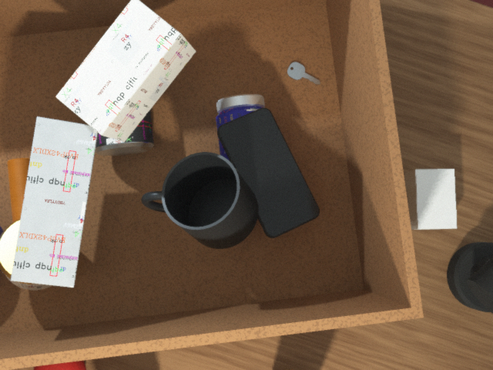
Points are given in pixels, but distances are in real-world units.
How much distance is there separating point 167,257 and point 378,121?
0.330 m

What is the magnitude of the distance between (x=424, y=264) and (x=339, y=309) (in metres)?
0.222

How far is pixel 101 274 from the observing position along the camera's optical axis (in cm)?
81.4

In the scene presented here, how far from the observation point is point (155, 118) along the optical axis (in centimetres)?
83.2

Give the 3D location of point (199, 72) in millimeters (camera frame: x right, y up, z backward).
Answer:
(-62, 148, -838)

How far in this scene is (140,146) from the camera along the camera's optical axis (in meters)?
0.770

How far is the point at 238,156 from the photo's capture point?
75.4 cm

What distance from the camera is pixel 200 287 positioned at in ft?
2.675

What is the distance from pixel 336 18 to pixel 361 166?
0.627 ft

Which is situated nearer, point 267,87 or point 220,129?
point 220,129

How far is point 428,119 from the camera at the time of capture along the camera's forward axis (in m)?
0.843

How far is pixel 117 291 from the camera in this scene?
2.666 ft

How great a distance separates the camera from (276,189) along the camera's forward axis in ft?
2.467

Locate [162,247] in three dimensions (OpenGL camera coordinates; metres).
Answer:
(-0.108, -0.079, -0.818)

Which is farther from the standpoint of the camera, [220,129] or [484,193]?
[484,193]

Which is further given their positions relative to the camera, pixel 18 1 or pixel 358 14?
pixel 18 1
